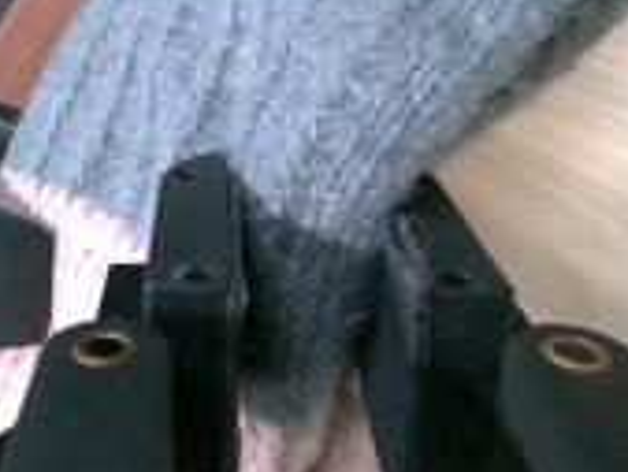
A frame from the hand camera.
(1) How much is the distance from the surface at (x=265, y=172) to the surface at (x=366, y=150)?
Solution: 1.2 cm
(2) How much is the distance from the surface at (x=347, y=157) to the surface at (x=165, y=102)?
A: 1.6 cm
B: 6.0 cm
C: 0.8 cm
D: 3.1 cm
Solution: D: 3.1 cm
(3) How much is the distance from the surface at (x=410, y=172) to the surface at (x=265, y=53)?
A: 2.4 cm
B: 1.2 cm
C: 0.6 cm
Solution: A: 2.4 cm
